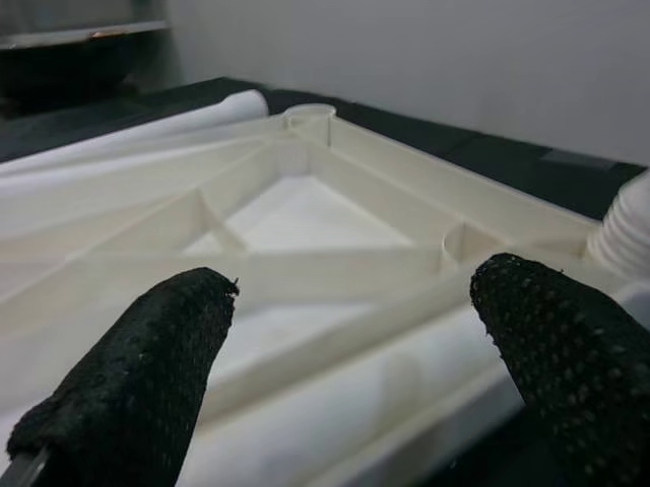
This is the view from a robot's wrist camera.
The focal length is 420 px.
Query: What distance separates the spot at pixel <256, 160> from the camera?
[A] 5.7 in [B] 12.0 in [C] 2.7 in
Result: [B] 12.0 in
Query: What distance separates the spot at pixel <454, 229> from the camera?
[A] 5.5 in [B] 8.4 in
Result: [B] 8.4 in
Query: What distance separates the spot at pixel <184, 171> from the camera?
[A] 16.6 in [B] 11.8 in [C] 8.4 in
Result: [B] 11.8 in
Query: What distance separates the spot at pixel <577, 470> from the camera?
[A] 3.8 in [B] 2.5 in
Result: [B] 2.5 in
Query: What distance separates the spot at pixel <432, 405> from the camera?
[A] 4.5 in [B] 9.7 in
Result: [A] 4.5 in
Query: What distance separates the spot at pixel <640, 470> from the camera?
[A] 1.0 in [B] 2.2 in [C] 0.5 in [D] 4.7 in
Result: [B] 2.2 in
